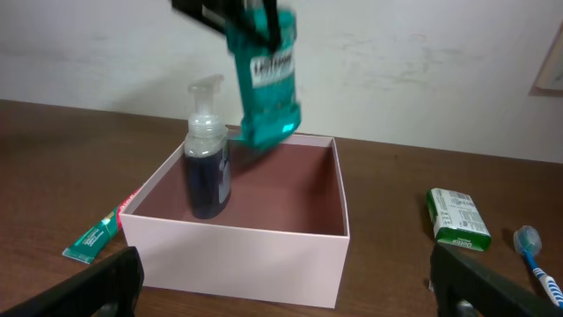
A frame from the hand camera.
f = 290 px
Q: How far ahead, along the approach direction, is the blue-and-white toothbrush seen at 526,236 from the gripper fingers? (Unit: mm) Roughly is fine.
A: 197 millimetres
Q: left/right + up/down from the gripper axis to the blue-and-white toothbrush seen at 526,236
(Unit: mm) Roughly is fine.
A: 293 millimetres right, then 154 millimetres down
